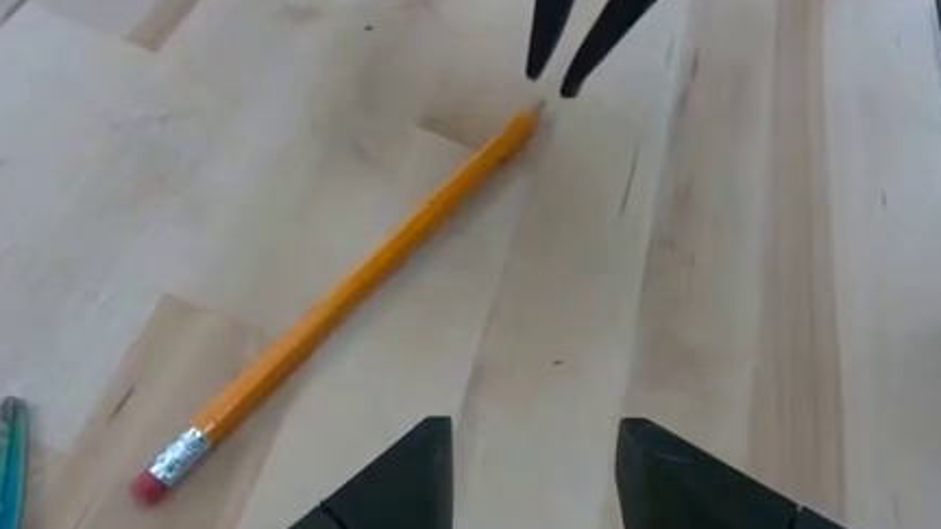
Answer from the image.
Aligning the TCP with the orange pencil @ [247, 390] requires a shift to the left.
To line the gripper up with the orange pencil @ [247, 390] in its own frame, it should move 2.7 in to the left and 0.9 in down.
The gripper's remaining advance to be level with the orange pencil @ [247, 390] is 2.7 in.
